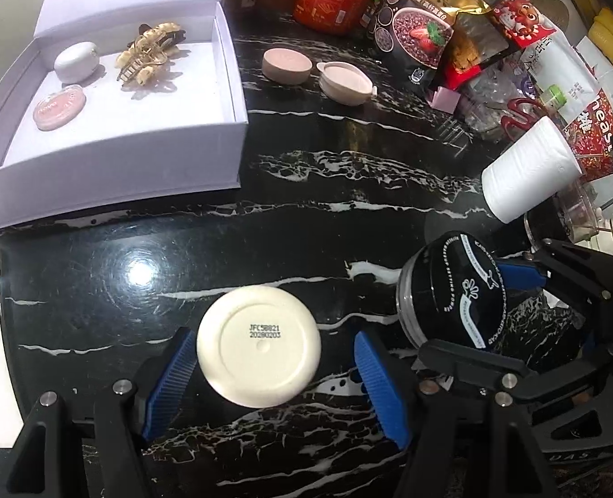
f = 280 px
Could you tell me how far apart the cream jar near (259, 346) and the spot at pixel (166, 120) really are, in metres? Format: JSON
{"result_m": 0.186}
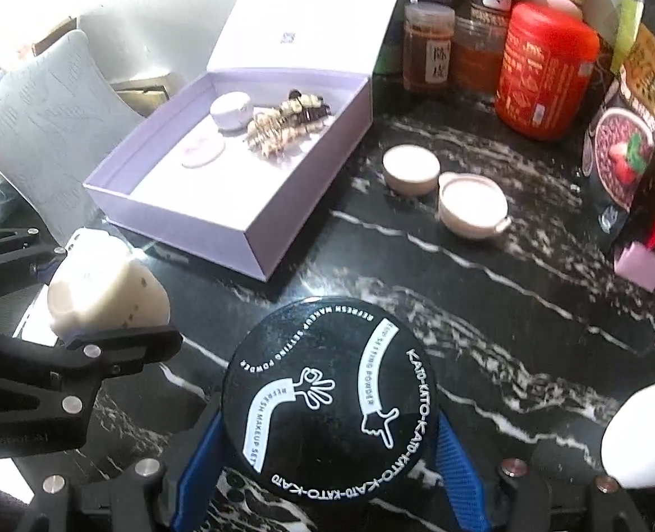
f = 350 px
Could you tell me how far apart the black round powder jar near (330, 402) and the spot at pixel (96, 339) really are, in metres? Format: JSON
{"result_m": 0.093}
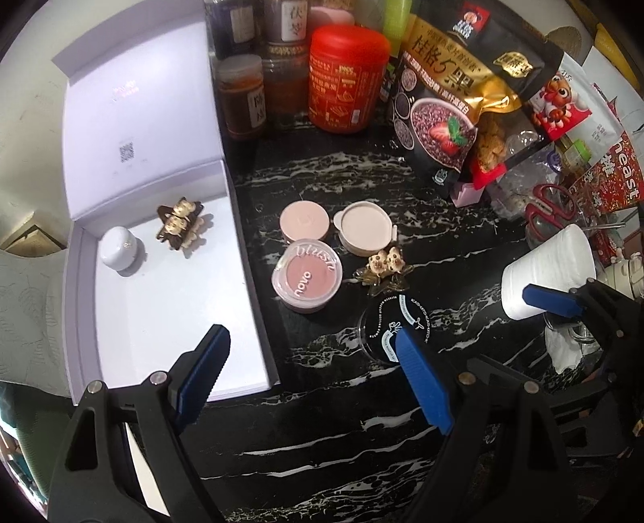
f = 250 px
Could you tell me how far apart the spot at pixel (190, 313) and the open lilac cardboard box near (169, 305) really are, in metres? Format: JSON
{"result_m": 0.028}
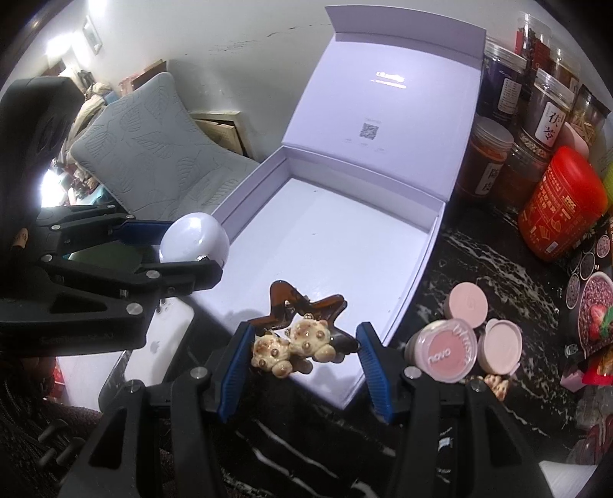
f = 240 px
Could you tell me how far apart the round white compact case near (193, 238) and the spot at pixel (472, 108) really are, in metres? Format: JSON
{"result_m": 0.311}
